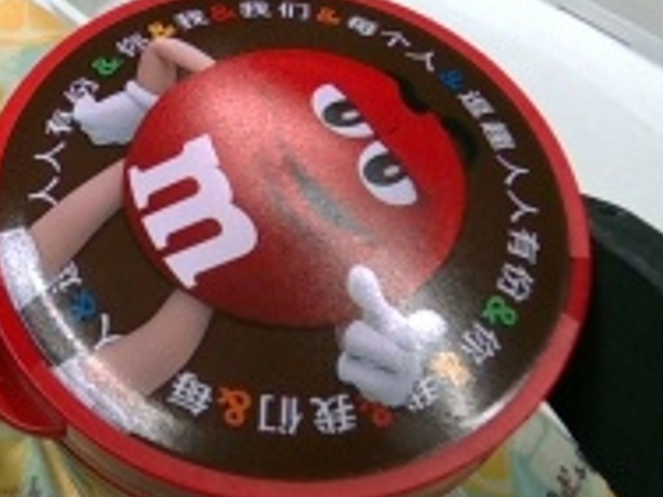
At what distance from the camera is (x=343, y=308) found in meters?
0.080

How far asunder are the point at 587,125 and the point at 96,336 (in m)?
0.277

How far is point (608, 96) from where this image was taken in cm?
32.7

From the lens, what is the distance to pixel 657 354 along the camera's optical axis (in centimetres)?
8.3

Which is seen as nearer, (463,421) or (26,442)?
(463,421)

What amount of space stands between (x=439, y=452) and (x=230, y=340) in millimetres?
22

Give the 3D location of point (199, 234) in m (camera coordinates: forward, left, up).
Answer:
(0.080, 0.014, 0.002)

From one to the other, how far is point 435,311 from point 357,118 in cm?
2.5

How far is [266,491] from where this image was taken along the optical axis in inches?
2.76

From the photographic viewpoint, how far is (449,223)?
0.286 feet

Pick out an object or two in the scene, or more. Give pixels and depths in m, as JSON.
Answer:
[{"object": "round candy tin", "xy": [276, 252], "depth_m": 0.081}]

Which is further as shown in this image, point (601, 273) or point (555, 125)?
point (555, 125)

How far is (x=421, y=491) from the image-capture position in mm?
74

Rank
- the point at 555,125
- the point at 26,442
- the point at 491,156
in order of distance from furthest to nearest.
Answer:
the point at 555,125, the point at 26,442, the point at 491,156

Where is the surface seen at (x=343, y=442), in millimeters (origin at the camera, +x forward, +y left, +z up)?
(74, -1, -18)

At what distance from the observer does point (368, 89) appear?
3.70 inches

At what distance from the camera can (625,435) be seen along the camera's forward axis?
8.8cm
